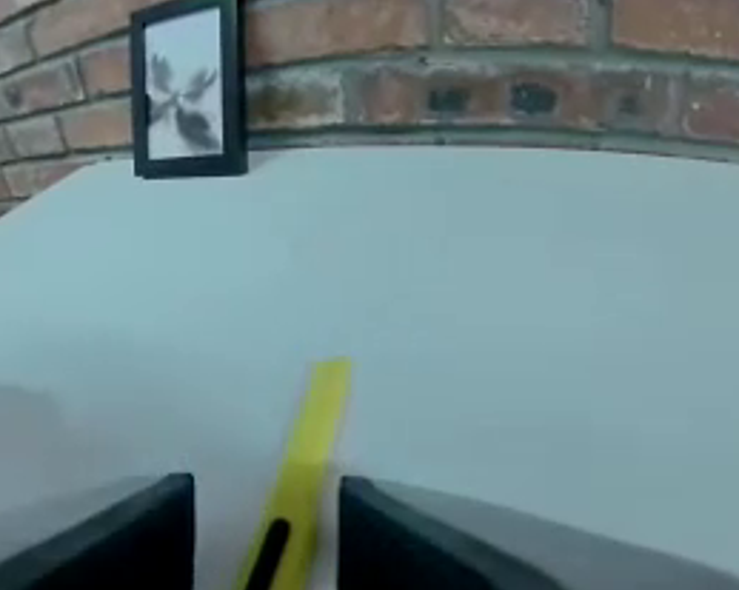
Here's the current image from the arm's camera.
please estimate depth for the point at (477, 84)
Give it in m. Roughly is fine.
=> 0.30 meters
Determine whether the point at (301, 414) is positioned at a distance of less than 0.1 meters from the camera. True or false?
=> False
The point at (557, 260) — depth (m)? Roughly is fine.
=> 0.21 meters
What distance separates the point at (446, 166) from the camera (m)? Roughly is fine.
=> 0.30 meters
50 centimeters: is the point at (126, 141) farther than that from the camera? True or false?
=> False
